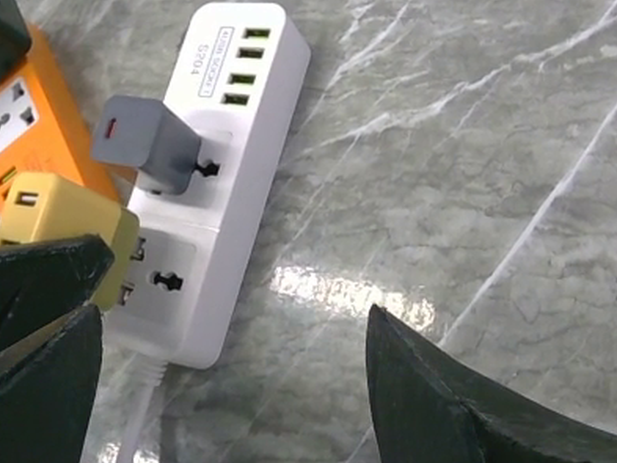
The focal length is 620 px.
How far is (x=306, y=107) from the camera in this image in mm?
284

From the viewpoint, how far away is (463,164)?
25.2cm

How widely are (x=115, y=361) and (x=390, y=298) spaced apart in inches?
5.14

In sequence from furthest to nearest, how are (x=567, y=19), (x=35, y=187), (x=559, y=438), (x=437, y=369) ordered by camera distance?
1. (x=567, y=19)
2. (x=35, y=187)
3. (x=437, y=369)
4. (x=559, y=438)

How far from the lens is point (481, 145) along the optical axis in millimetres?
252

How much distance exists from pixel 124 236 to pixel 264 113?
0.078 m

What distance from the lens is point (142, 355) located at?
276 mm

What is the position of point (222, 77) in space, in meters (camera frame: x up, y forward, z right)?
(0.066, 0.265, -0.037)

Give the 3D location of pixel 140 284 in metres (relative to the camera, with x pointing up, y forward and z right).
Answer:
(-0.022, 0.251, -0.070)

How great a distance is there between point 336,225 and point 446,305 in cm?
5.6

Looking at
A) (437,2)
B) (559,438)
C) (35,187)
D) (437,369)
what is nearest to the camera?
(559,438)

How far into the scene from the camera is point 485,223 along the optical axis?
0.796ft

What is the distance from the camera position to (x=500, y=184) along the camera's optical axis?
0.804 ft

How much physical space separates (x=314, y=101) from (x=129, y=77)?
0.359 feet

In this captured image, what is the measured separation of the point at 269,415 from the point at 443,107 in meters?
0.145

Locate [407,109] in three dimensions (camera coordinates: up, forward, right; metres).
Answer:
(0.052, 0.267, 0.041)

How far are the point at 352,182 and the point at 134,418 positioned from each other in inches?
5.55

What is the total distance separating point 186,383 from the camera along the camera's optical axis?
26.5cm

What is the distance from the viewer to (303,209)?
27.0 cm

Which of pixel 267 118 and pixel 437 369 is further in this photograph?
pixel 267 118

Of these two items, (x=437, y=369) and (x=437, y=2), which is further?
(x=437, y=2)

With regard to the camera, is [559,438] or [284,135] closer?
[559,438]

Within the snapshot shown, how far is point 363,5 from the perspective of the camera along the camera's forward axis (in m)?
0.288
